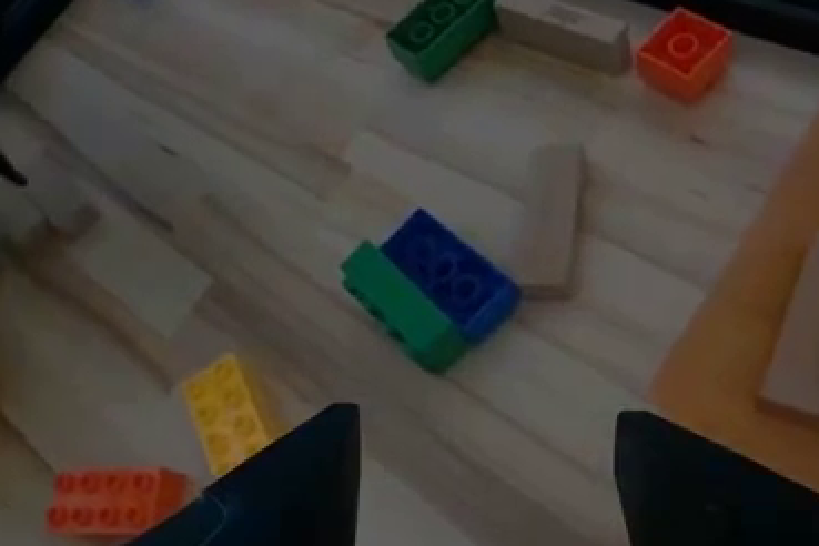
Which side edge of the image does the orange brick at column 684, row 52 manage to be nearer to than the green brick at column 445, row 27, right or left? -> right
If a detector's box slid from the green brick at column 445, row 27 onto the orange brick at column 684, row 52 by mistake, did it slide right or left? -> right
